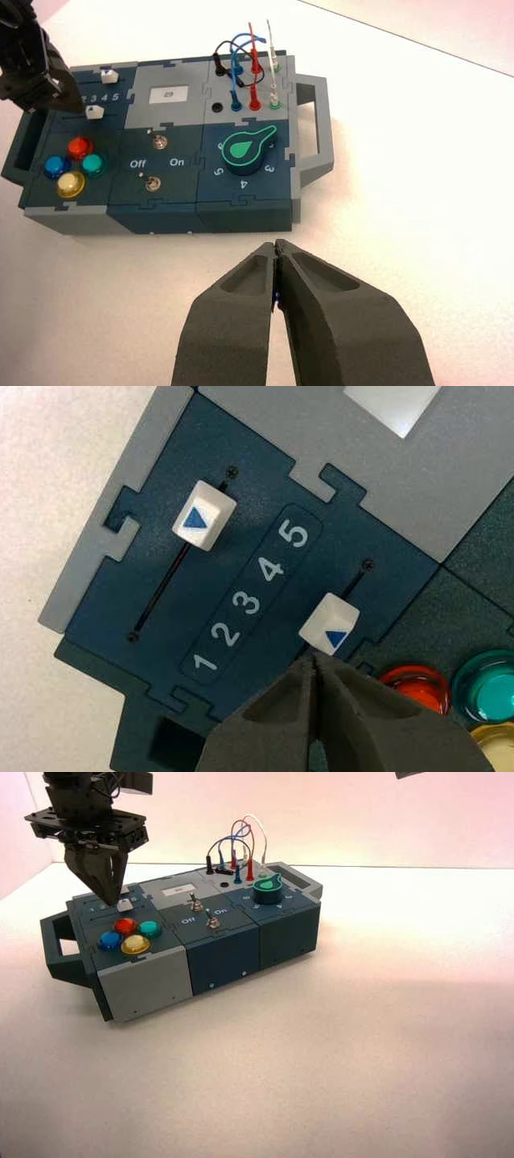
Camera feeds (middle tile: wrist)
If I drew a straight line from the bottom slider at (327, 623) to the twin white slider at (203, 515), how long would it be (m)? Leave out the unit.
0.053
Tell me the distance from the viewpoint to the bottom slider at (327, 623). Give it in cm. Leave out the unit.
14.2
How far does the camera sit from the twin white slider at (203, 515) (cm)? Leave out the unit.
12.8
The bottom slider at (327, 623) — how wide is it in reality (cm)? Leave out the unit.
1.4
